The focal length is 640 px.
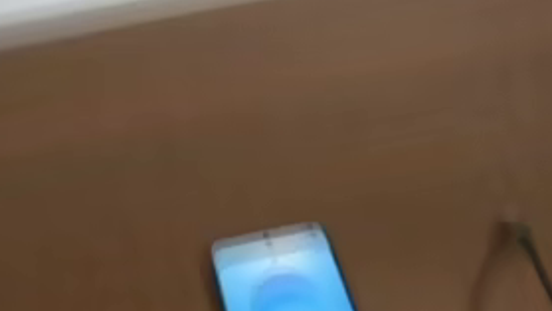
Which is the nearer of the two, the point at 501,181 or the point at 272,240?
the point at 272,240

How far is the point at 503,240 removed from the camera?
42.9cm

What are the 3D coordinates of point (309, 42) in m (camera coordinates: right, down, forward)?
(0.026, -0.093, 0.552)

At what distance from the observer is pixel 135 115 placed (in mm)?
489

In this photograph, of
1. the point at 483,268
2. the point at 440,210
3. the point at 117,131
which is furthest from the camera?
the point at 117,131

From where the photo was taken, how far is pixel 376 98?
512mm

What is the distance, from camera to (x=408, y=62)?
0.539 m

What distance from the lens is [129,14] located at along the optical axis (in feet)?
1.864

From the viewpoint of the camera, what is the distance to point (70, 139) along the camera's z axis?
470 mm

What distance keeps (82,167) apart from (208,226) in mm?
106

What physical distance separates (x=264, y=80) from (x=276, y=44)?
4.5 cm

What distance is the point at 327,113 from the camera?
1.636 feet

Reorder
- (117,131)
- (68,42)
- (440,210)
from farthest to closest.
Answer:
(68,42) → (117,131) → (440,210)

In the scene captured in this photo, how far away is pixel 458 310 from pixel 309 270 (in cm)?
9.1

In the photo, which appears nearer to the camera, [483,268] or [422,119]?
[483,268]

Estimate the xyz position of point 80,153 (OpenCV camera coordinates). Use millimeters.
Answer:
(-145, -1, 461)

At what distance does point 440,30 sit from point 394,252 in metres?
0.231

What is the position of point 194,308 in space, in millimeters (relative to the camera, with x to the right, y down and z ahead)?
(-50, 93, 385)

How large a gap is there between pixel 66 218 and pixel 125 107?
0.358ft

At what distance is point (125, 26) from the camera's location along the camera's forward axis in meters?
0.558

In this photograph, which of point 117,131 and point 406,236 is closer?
point 406,236

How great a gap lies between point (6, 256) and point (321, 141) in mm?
235

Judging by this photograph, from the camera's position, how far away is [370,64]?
53.6 cm
